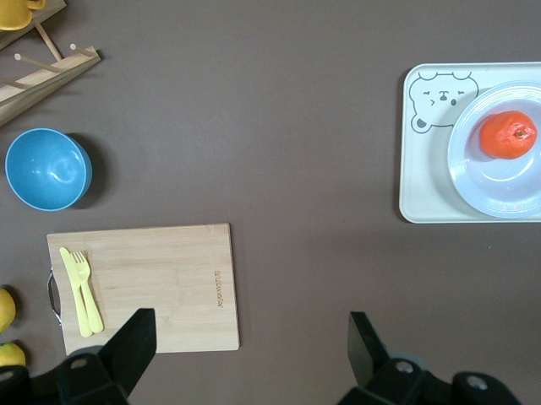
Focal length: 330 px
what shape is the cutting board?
It's a flat rectangle.
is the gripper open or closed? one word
Open
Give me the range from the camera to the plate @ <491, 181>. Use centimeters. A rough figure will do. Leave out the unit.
56
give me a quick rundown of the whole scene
A gray-brown tabletop seen from above, with a wooden cutting board holding a yellow knife and fork, and a blue bowl above it. On the right, a white tray with a bear drawing holds a pale plate with a red-orange tomato-like item on it. A wooden rack with pegs is at the top left, two yellow lemon-like items are at the left edge, and black gripper fingers show at the bottom.
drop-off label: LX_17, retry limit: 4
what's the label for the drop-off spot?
LX_17
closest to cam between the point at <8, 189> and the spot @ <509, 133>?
spot @ <509, 133>
